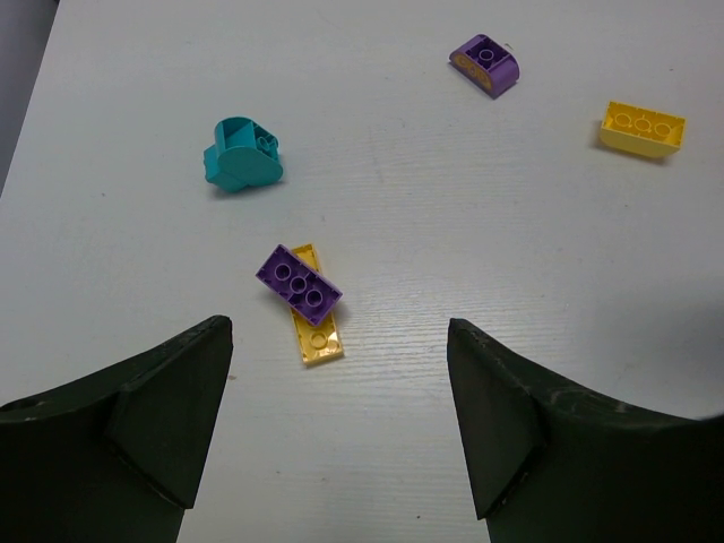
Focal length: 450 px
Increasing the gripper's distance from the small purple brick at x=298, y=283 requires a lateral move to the right.
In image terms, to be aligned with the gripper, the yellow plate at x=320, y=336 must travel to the right.
